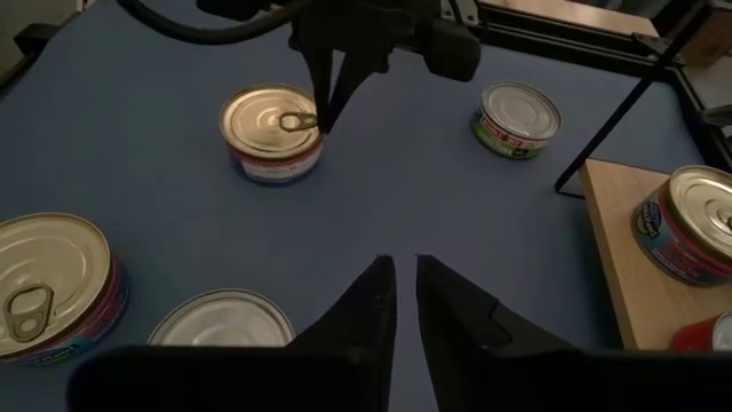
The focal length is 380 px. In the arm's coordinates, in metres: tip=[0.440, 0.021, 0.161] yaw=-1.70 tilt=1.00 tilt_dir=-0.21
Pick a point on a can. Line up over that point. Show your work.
Can: at (517, 118)
Where the gripper would land: (351, 387)
Gap right in the picture ~ 0.153 m
Gap up in the picture ~ 0.242 m
Picture right, in the arm's axes = (cos(yaw), sin(yaw)) = (cos(-1.70), sin(-1.70)) = (-0.129, -0.992)
Picture up, in the arm's axes = (-sin(yaw), cos(yaw)) = (0.992, -0.129)
Move = gap right * picture right + gap up * picture up = 0.153 * (-0.129, -0.992) + 0.242 * (0.992, -0.129) = (0.220, -0.183) m
Goal = tip + move = (0.440, 0.021) + (0.220, -0.183) = (0.660, -0.162) m
Length of the move = sqrt(0.220**2 + (-0.183)**2) = 0.286 m
Lined up already (within 0.02 m)? 0.286 >= 0.02, so no
